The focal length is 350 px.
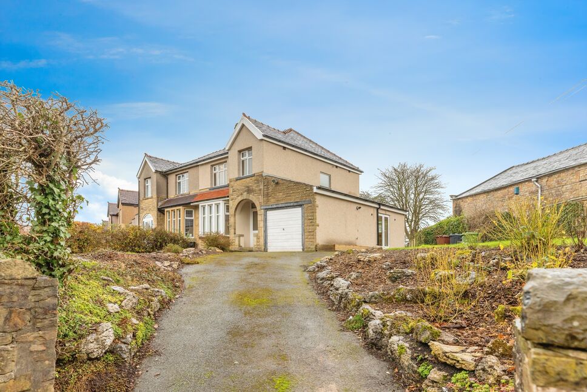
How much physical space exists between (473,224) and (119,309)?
24.2 meters

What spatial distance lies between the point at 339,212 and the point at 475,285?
13236 mm

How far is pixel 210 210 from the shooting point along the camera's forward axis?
23953 millimetres

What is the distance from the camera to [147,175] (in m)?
29.9

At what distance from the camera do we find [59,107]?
232 inches

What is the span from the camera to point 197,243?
2488 centimetres

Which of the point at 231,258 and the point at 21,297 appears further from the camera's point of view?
the point at 231,258

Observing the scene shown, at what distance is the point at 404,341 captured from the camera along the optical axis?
555 centimetres

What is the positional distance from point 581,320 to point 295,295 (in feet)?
25.6

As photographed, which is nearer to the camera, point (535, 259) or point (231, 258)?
point (535, 259)

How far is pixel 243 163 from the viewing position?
880 inches

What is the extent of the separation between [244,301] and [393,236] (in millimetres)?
17812

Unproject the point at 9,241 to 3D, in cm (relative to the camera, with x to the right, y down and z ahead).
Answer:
(-453, 72, 564)

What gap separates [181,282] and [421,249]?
7514mm

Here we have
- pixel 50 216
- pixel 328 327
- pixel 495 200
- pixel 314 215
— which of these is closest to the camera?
pixel 50 216

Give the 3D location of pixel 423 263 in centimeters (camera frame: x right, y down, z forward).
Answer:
(323, 168, 877)

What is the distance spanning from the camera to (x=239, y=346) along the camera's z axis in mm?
6449

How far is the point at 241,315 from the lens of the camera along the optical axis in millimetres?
7883

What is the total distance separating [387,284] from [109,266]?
7.14 meters

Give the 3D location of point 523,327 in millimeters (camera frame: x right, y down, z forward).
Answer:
(1278, 731, 1970)

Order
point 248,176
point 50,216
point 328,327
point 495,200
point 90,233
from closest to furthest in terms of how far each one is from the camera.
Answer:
point 50,216 → point 328,327 → point 90,233 → point 248,176 → point 495,200

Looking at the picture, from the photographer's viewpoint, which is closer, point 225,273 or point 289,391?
point 289,391

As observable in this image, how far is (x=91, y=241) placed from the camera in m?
14.5
